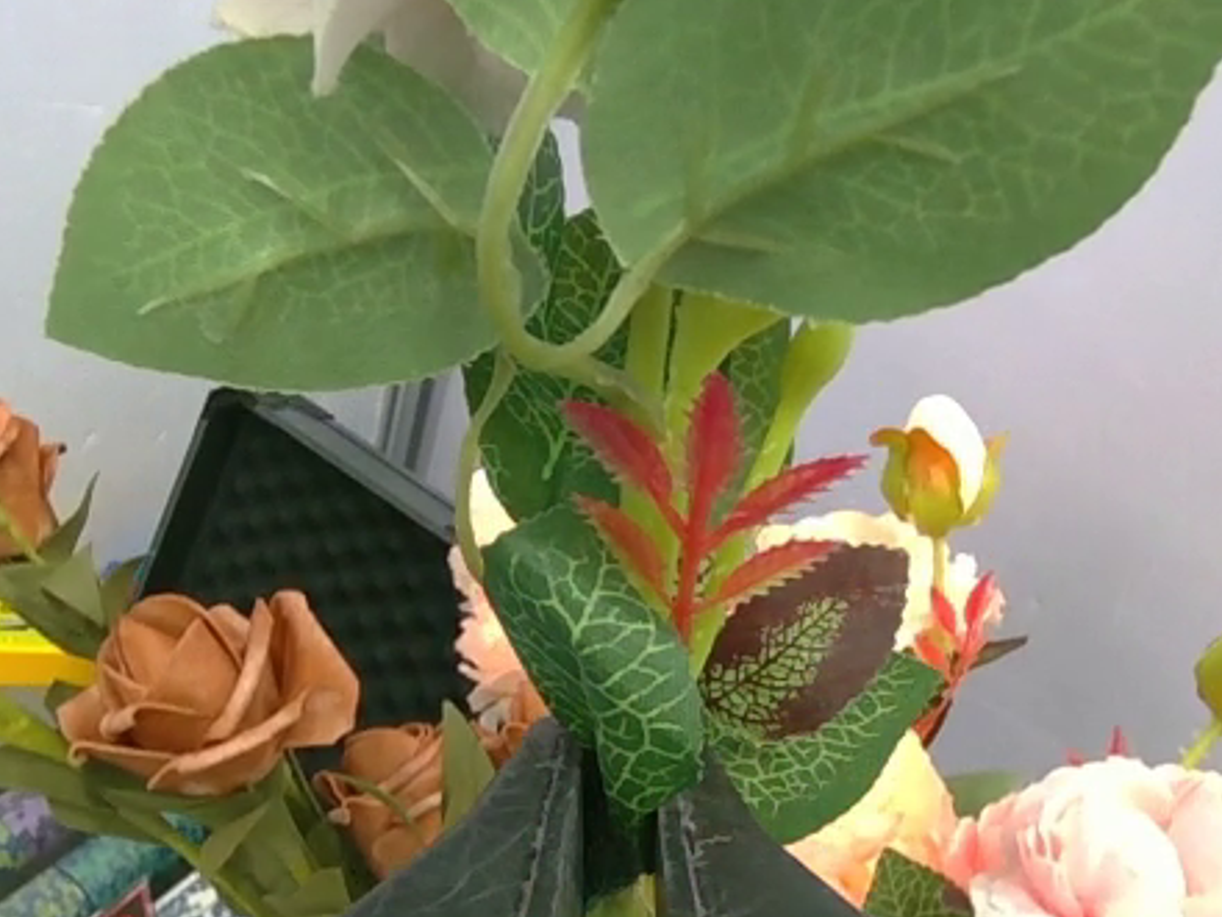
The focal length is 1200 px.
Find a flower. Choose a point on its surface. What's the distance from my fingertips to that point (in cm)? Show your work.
Where the fingertips would meet: at (615, 743), depth ≈ 14.9 cm
Flower: at (229, 687), depth ≈ 22.9 cm
Ahead = object depth - fingertip depth = 22.9 - 14.9 = 8.0 cm
Right of the fingertips ≈ -7.5 cm
Down from the fingertips ≈ -0.1 cm
Distance = √(ahead² + right² + down²) = √(8.0² + (-7.5)² + (-0.1)²) = 11.0 cm
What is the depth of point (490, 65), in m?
0.11
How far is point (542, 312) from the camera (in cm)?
11.7
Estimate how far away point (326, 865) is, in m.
0.27
